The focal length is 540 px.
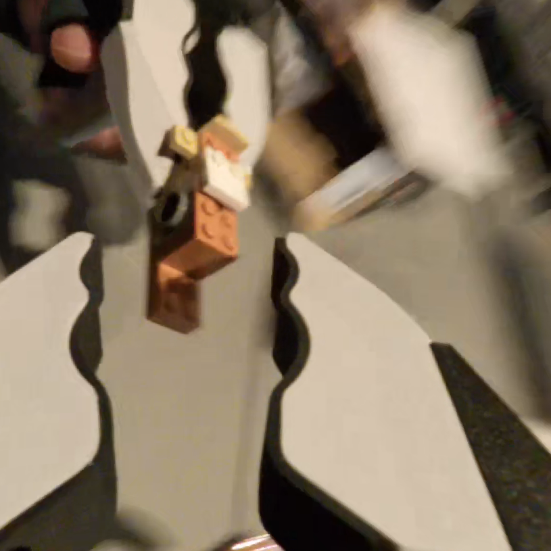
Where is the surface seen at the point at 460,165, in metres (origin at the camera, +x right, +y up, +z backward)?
(0.164, 0.102, -0.541)

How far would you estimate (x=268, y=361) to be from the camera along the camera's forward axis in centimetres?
35.4

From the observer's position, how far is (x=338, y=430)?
0.079m

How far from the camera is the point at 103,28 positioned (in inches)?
7.19

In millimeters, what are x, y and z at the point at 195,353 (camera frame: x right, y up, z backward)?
(-49, -45, -314)

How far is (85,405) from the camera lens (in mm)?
76

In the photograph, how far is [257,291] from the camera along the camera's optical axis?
38.0 cm

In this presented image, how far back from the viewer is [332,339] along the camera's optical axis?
0.097 meters

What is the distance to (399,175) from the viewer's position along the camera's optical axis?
46.1 centimetres

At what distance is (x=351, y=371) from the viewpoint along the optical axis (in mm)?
90

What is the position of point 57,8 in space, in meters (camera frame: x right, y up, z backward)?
(-0.080, 0.097, -0.188)

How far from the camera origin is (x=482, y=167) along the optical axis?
0.593m
